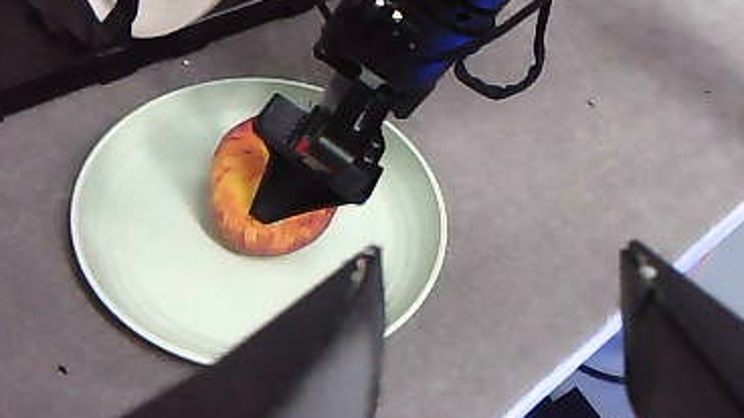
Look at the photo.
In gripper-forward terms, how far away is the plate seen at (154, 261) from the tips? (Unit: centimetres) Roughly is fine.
32 centimetres forward.
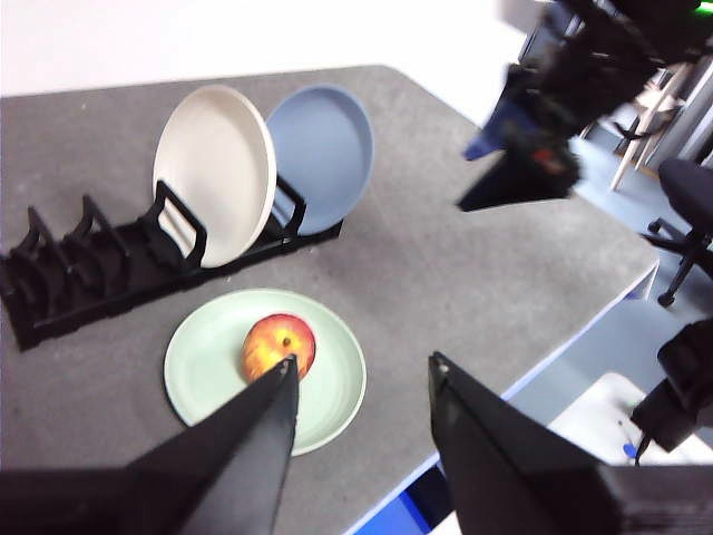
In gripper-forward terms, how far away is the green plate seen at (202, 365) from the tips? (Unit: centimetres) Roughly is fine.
34 centimetres forward.
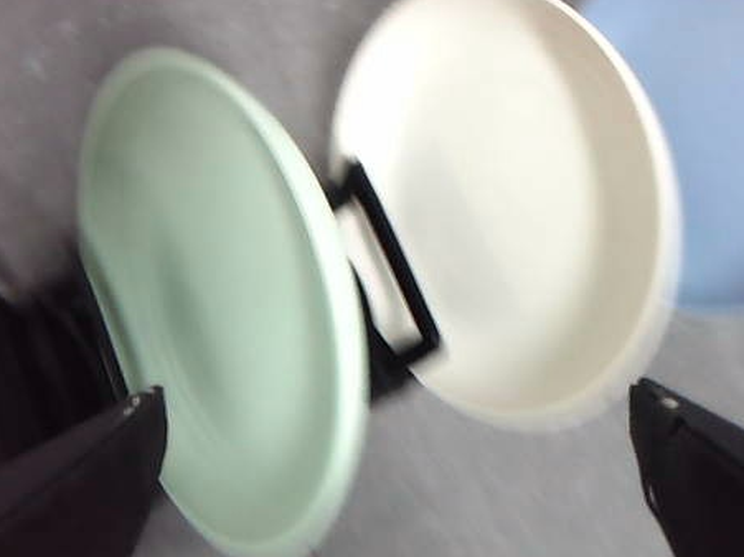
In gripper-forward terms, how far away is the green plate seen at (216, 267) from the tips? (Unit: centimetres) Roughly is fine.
18 centimetres forward.
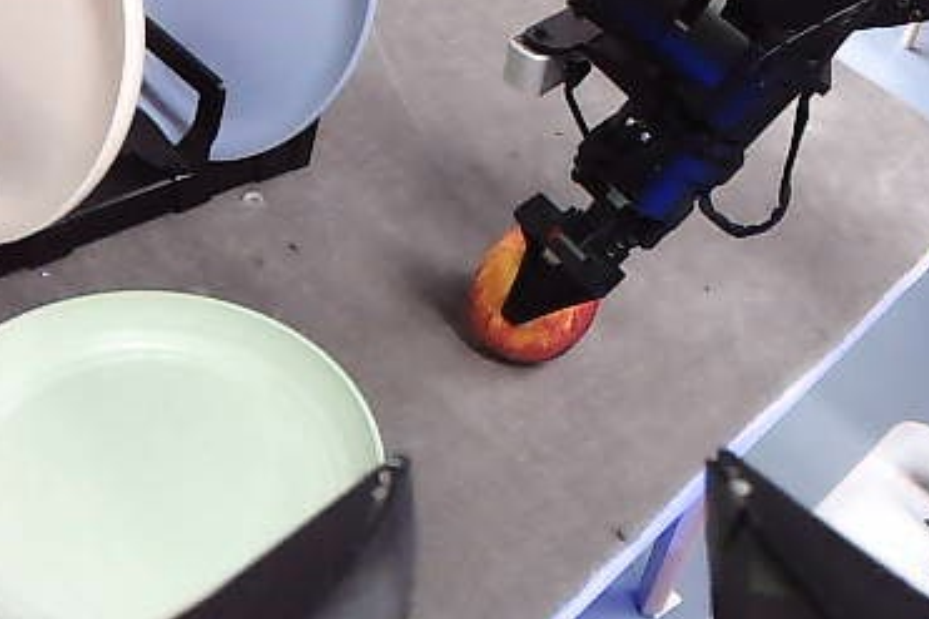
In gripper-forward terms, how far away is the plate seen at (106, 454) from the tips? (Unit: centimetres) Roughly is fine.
35 centimetres forward.
